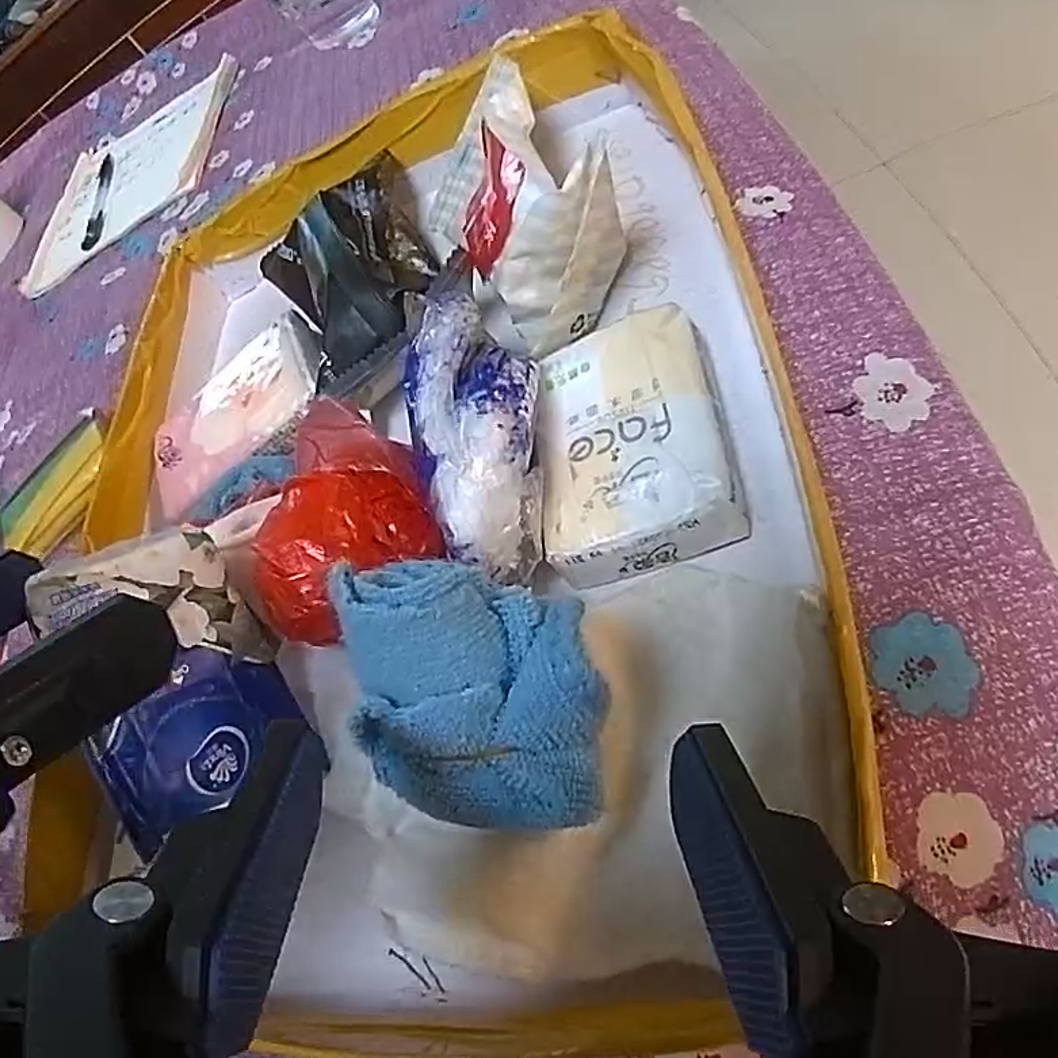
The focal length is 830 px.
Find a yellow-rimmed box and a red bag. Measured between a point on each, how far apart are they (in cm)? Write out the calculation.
Yellow-rimmed box: at (583, 54), depth ≈ 28.1 cm
Red bag: at (356, 507), depth ≈ 20.0 cm
Difference in the image plane ≈ 18.8 cm
Depth difference = 28.1 - 20.0 = 8.1 cm
Straight-line distance = √(difference in the image plane² + depth difference²) = √(18.8² + 8.1²) = 20.5 cm
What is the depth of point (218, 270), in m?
0.364
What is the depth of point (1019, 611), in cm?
15.9
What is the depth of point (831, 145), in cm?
125.7
